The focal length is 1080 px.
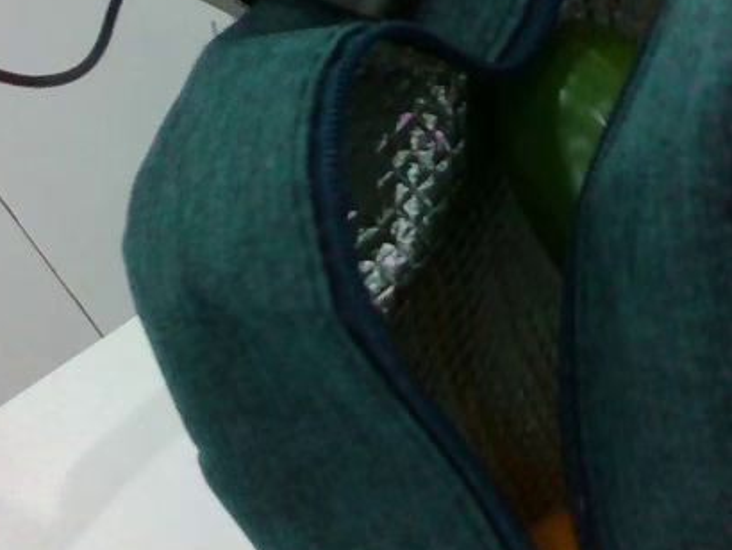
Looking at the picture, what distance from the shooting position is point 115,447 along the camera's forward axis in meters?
0.553

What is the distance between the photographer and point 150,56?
4.530ft

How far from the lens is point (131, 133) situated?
1.402 metres

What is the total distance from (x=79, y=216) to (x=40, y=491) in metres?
0.908

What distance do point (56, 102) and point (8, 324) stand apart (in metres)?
0.293

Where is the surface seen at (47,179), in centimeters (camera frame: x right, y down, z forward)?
(-40.1, -12.1, 139.3)

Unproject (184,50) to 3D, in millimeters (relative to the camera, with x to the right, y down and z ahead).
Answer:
(-230, -285, 1388)

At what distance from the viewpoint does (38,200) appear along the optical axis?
4.584 ft

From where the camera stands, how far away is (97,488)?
0.524 meters

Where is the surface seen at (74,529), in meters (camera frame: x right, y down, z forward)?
(-0.131, 0.115, 0.501)

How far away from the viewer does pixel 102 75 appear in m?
1.375

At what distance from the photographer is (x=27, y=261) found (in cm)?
141.3

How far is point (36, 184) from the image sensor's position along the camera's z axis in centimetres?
139.1

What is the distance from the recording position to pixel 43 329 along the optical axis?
4.722ft
